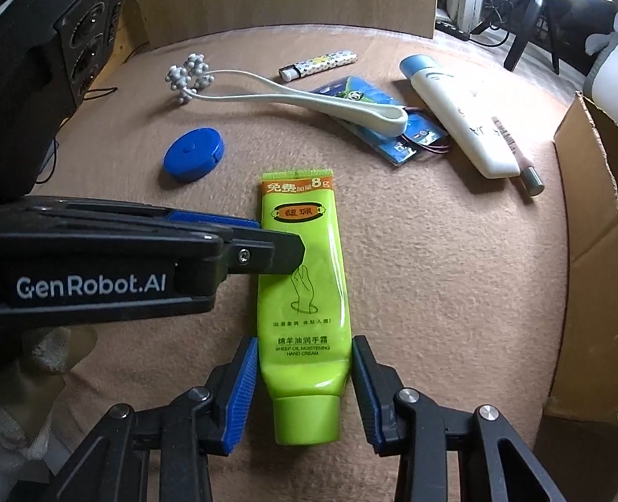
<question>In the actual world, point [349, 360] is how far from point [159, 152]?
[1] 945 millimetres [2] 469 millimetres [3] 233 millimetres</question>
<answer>3</answer>
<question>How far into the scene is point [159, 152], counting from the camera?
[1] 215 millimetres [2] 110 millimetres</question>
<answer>1</answer>
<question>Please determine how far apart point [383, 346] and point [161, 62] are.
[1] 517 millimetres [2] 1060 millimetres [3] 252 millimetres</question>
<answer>1</answer>
